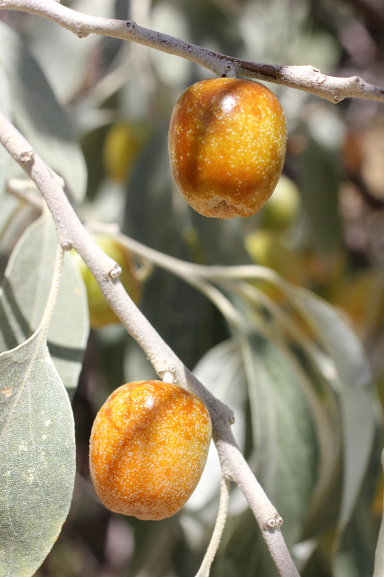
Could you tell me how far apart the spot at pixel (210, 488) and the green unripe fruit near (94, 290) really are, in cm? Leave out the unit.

5.5

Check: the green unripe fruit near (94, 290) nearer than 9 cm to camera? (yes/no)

no

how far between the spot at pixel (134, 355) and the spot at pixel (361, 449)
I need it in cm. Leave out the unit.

5.2

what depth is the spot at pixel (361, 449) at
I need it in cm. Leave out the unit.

13.8

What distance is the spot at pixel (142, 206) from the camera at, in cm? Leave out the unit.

18.2

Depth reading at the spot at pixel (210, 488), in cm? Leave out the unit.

16.3

